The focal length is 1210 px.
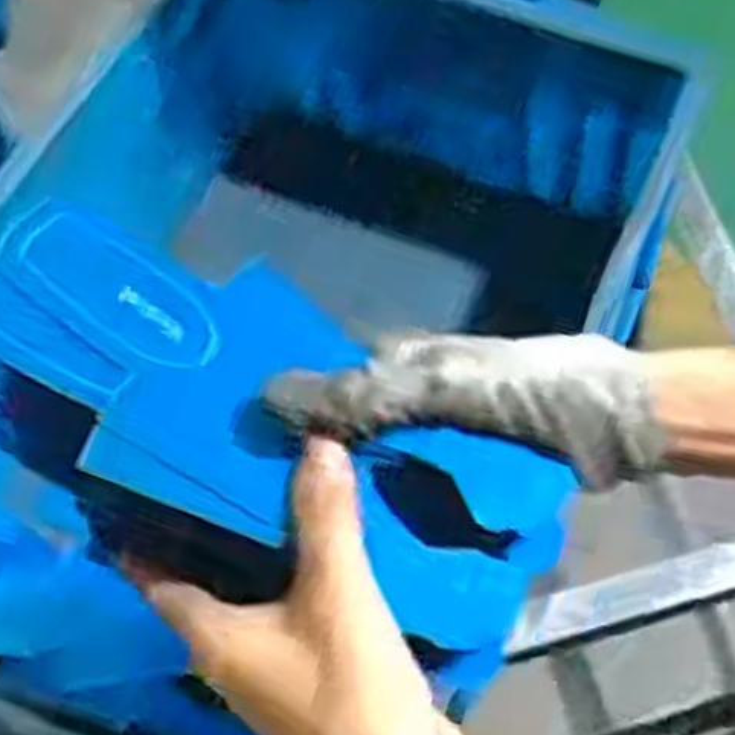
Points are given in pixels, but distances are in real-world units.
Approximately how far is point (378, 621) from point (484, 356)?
0.298 ft

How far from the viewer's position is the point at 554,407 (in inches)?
15.09

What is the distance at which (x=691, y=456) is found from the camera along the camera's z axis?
1.331 ft

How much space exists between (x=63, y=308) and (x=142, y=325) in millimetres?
27

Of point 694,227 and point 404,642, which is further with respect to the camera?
point 694,227

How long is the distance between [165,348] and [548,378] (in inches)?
4.89

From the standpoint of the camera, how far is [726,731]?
1126 mm

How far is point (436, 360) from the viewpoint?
385 mm

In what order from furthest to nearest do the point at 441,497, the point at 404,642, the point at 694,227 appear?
1. the point at 694,227
2. the point at 441,497
3. the point at 404,642

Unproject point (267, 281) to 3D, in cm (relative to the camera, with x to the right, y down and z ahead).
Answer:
(-3.3, -2.8, 40.0)

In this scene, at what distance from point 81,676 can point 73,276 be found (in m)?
0.27

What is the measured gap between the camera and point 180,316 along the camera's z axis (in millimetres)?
403

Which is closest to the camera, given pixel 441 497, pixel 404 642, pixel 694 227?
pixel 404 642

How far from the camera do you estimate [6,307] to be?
403 mm

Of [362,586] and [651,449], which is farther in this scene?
[651,449]

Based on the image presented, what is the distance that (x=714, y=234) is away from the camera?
30.85 inches

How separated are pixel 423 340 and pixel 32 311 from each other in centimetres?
12.8

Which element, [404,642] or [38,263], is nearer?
[404,642]

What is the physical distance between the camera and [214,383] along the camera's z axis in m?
0.39

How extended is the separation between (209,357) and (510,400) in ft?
0.32

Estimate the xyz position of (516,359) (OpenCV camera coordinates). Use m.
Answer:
(0.048, -0.003, 0.392)

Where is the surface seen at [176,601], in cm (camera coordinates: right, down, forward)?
(-6.0, 7.4, 39.2)

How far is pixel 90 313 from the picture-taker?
0.40m
